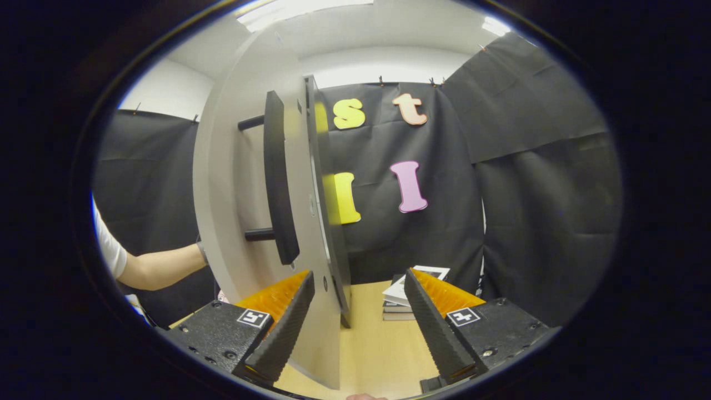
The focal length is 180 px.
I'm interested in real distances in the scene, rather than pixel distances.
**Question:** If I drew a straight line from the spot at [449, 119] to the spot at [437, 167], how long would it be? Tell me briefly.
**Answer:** 0.341 m or so.

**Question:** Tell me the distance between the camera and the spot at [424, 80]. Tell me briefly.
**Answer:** Maybe 0.800 m.

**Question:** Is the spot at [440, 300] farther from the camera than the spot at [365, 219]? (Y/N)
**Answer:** N

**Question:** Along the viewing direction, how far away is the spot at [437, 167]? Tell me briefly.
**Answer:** Maybe 0.785 m.

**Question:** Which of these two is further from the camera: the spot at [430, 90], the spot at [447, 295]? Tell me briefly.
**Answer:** the spot at [430, 90]

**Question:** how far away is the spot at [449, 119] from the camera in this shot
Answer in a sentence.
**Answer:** Its depth is about 0.770 m.

